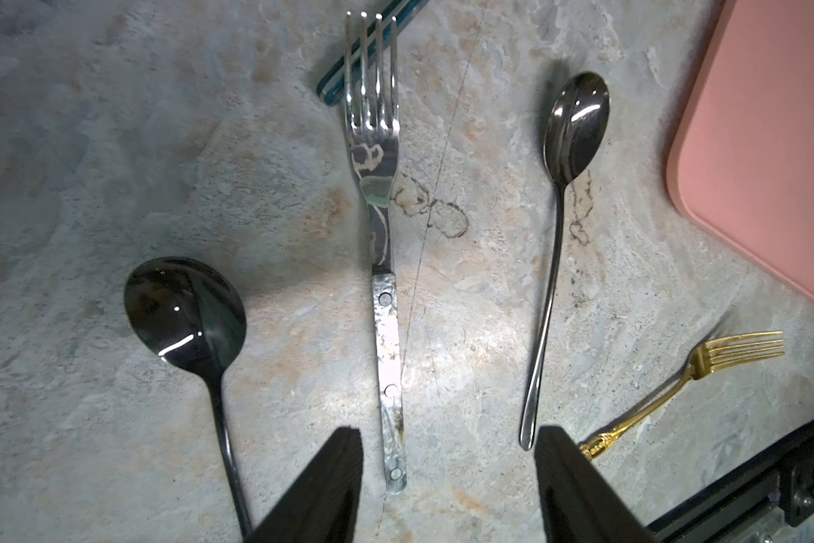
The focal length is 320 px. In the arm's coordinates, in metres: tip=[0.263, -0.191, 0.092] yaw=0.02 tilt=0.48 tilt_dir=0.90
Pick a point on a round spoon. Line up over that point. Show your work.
Round spoon: at (186, 310)
Where the gripper would land: (403, 344)
Gap right in the picture: about -0.084 m
Gap up in the picture: about 0.029 m
Picture right, in the arm's axes = (cos(yaw), sin(yaw)) = (cos(0.02), sin(0.02)) = (1.000, 0.020)
Picture up, in the arm's axes = (-sin(yaw), cos(yaw)) = (-0.020, 1.000)
Move = gap right * picture right + gap up * picture up = -0.084 * (1.000, 0.020) + 0.029 * (-0.020, 1.000) = (-0.085, 0.027) m
New position = tip + move = (0.263, -0.191) + (-0.085, 0.027) = (0.178, -0.164) m
Distance to move = sqrt((-0.085)^2 + 0.027^2) = 0.089 m
Lined up already (within 0.02 m)? 0.089 >= 0.02, so no
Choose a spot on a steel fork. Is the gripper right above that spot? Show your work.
Steel fork: at (379, 244)
Where the gripper would land: (403, 344)
Gap right in the picture: about -0.010 m
Gap up in the picture: about 0.049 m
Picture right, in the arm's axes = (cos(yaw), sin(yaw)) = (cos(0.02), sin(0.02)) = (1.000, 0.020)
Picture up, in the arm's axes = (-sin(yaw), cos(yaw)) = (-0.020, 1.000)
Move = gap right * picture right + gap up * picture up = -0.010 * (1.000, 0.020) + 0.049 * (-0.020, 1.000) = (-0.011, 0.049) m
New position = tip + move = (0.263, -0.191) + (-0.011, 0.049) = (0.252, -0.142) m
Distance to move = sqrt((-0.011)^2 + 0.049^2) = 0.050 m
Lined up (within 0.02 m)? 0.050 >= 0.02, so no
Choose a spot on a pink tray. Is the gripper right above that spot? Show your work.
Pink tray: at (793, 138)
Where the gripper would land: (403, 344)
Gap right in the picture: about 0.311 m
Gap up in the picture: about 0.118 m
Picture right, in the arm's axes = (cos(yaw), sin(yaw)) = (cos(0.02), sin(0.02)) = (1.000, 0.020)
Picture up, in the arm's axes = (-sin(yaw), cos(yaw)) = (-0.020, 1.000)
Move = gap right * picture right + gap up * picture up = 0.311 * (1.000, 0.020) + 0.118 * (-0.020, 1.000) = (0.309, 0.124) m
New position = tip + move = (0.263, -0.191) + (0.309, 0.124) = (0.572, -0.067) m
Distance to move = sqrt(0.309^2 + 0.124^2) = 0.333 m
Lined up (within 0.02 m)? 0.333 >= 0.02, so no
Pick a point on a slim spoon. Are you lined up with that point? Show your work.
Slim spoon: at (575, 123)
Where the gripper would land: (403, 344)
Gap right in the picture: about 0.088 m
Gap up in the picture: about 0.106 m
Picture right, in the arm's axes = (cos(yaw), sin(yaw)) = (cos(0.02), sin(0.02)) = (1.000, 0.020)
Picture up, in the arm's axes = (-sin(yaw), cos(yaw)) = (-0.020, 1.000)
Move = gap right * picture right + gap up * picture up = 0.088 * (1.000, 0.020) + 0.106 * (-0.020, 1.000) = (0.086, 0.108) m
New position = tip + move = (0.263, -0.191) + (0.086, 0.108) = (0.349, -0.083) m
Distance to move = sqrt(0.086^2 + 0.108^2) = 0.138 m
Lined up (within 0.02 m)? 0.138 >= 0.02, so no
